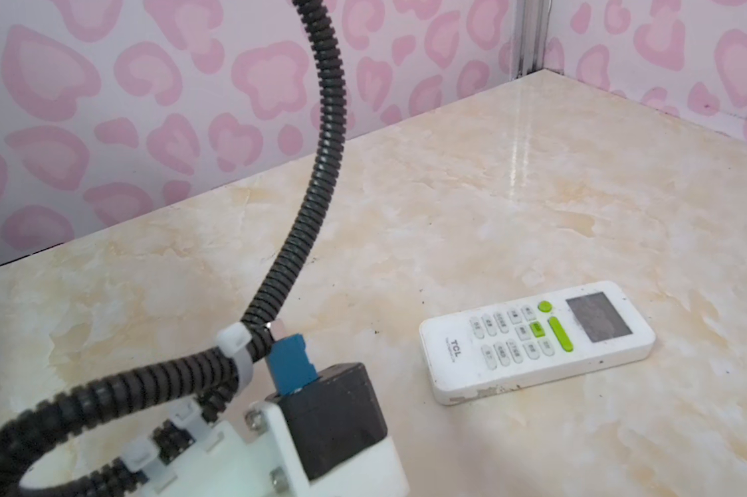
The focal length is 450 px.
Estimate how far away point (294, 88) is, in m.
0.537
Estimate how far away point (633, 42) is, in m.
0.545
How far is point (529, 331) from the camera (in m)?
0.283
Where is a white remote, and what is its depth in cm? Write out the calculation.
Position in the image: (496, 348)
Opposite edges: (428, 364), (639, 314)
Size in pixels = √((639 - 428)² + (364 - 314)²) = 217 px
Actual size ≈ 13.9 cm
Depth = focal length × actual size / size in pixels = 450 × 13.9 / 217 = 28.8 cm
